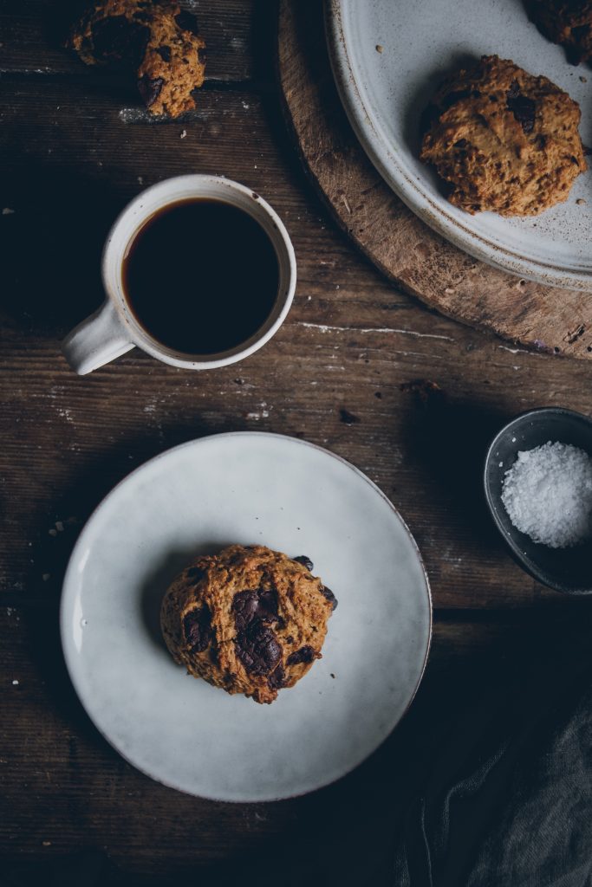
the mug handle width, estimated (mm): 28
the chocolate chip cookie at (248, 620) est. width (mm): 74
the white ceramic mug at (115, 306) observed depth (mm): 376
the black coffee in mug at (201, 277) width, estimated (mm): 69
